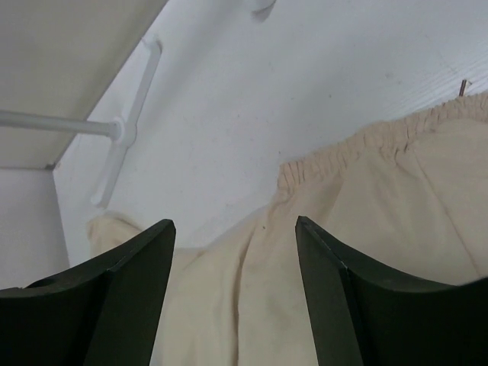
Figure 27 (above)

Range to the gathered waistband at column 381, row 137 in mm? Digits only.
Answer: 290
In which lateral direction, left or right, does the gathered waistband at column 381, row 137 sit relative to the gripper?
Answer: right
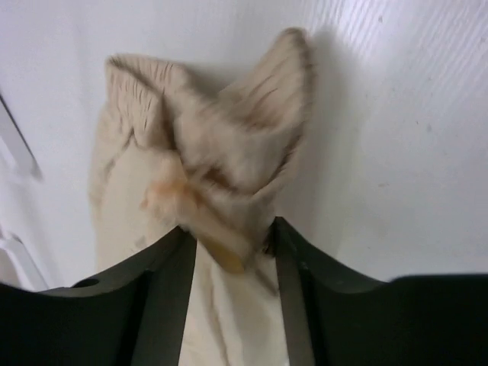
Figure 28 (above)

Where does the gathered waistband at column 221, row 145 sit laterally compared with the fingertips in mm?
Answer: 6 left
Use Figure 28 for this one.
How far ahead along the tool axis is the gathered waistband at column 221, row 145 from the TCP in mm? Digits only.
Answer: 30
